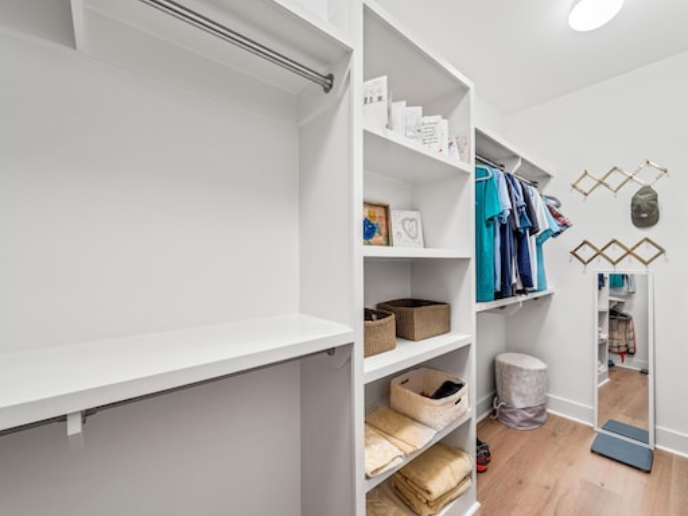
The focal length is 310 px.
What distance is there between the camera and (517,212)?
1703 mm

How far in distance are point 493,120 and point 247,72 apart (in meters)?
2.29

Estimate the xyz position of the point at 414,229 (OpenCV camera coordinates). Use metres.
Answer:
(0.39, -0.15, 1.65)

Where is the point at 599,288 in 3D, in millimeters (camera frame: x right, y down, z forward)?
(1943, 234, 2172)

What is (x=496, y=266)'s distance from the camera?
5.30ft

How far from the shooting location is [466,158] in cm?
150

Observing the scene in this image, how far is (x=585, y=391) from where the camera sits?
7.32 ft

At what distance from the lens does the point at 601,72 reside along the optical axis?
2.12 metres

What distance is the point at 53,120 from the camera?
91 cm

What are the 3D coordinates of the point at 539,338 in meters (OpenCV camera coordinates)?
(1.69, 0.69, 2.51)

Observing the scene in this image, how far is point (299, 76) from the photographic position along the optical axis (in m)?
1.17

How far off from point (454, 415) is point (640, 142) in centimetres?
232

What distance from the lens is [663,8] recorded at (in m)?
1.58

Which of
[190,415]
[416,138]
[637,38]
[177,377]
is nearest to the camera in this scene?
[177,377]

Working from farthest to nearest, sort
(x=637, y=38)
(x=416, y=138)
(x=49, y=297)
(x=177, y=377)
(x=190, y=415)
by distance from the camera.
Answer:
(x=637, y=38) > (x=416, y=138) > (x=190, y=415) > (x=49, y=297) > (x=177, y=377)

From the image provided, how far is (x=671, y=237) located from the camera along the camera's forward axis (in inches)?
75.3

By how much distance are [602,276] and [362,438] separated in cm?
224

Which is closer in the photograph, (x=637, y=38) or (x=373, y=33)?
(x=373, y=33)

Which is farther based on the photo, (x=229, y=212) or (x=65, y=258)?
(x=229, y=212)

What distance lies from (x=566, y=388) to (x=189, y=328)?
2751 mm

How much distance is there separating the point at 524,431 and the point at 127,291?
2588mm

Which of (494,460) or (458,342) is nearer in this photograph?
(458,342)

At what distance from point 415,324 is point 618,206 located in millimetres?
1959
